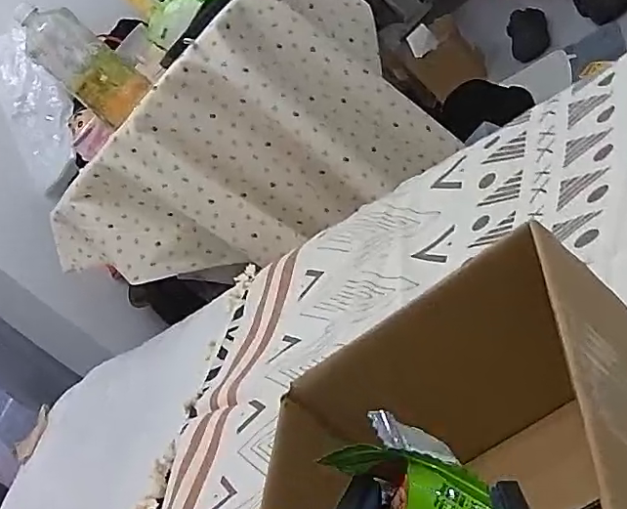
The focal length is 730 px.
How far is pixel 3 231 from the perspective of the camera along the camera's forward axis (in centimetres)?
173.3

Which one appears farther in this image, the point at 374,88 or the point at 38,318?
the point at 38,318

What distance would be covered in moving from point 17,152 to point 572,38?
1494mm

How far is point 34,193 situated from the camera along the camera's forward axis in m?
1.809

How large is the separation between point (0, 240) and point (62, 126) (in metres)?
0.334

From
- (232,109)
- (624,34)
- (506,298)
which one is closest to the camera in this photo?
(506,298)

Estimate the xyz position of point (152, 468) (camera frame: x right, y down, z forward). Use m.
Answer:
(-0.178, 0.224, 0.748)

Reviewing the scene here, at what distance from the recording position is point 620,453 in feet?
0.609

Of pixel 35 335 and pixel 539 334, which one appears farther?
pixel 35 335

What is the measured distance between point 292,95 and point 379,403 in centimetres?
63.9

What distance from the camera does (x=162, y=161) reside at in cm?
93.1

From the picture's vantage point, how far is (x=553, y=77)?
5.624 ft

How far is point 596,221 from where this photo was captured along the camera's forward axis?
17.02 inches

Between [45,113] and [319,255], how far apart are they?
52.37 inches

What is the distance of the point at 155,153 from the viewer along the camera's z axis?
0.927m

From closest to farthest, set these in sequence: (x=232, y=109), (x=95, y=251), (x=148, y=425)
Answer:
(x=148, y=425) → (x=232, y=109) → (x=95, y=251)

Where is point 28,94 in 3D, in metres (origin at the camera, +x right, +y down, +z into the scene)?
(-0.775, -0.436, 1.831)

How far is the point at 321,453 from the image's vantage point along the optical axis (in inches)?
13.69

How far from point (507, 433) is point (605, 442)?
0.171 meters

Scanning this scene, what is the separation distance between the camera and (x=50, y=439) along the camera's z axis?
1280 millimetres

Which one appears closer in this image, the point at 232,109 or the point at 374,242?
the point at 374,242

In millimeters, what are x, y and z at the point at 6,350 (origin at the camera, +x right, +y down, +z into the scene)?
(-1018, 289, 2232)

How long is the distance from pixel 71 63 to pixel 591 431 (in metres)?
0.904
